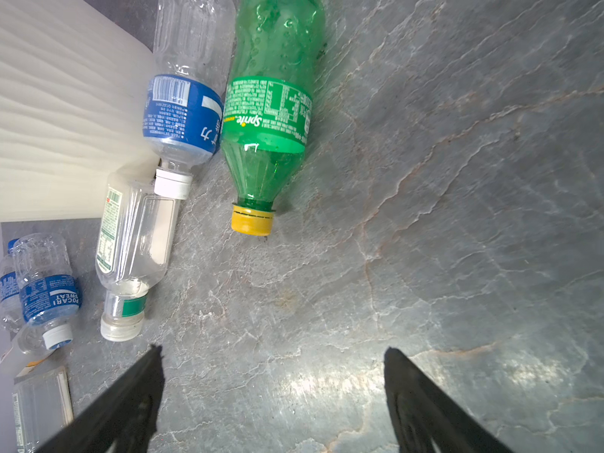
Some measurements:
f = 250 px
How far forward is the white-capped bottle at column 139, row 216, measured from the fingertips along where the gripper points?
~152mm

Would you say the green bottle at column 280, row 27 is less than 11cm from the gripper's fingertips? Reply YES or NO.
NO

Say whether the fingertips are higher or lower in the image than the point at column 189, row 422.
higher

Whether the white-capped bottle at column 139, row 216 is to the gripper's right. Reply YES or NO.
NO

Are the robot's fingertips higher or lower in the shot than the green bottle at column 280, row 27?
lower

